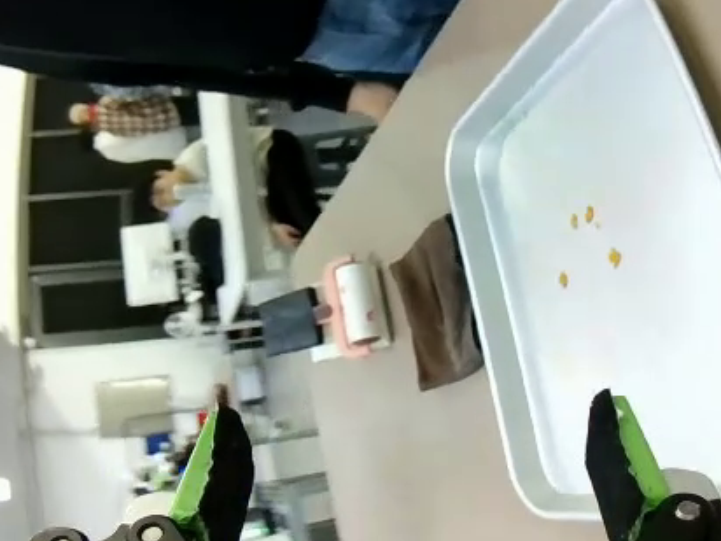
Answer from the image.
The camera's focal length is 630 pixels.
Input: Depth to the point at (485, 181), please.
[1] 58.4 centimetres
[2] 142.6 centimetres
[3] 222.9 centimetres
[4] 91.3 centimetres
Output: [1] 58.4 centimetres
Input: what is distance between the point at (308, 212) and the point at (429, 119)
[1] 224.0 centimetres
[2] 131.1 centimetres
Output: [1] 224.0 centimetres
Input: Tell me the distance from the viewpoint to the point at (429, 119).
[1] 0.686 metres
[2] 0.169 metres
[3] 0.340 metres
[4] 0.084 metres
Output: [1] 0.686 metres
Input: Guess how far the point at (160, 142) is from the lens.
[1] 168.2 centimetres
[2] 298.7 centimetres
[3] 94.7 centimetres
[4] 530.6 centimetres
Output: [4] 530.6 centimetres
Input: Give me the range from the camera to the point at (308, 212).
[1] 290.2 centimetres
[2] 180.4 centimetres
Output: [1] 290.2 centimetres
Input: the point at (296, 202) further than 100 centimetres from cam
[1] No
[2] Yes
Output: [2] Yes
